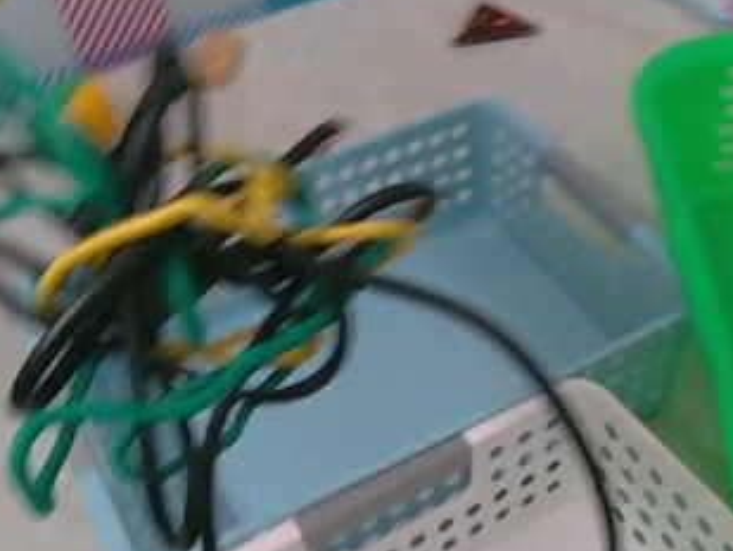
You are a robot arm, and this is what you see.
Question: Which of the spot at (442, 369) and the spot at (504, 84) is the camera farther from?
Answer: spot at (504, 84)

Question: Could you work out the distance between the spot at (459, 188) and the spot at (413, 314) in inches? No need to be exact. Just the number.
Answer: 4

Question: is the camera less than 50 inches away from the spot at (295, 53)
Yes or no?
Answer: Yes.

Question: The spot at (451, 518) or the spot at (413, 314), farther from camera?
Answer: spot at (413, 314)

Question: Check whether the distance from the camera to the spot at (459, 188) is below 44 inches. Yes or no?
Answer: Yes.

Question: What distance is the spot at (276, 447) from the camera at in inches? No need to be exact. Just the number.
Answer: 20

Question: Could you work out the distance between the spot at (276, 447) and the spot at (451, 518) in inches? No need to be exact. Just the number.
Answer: 5

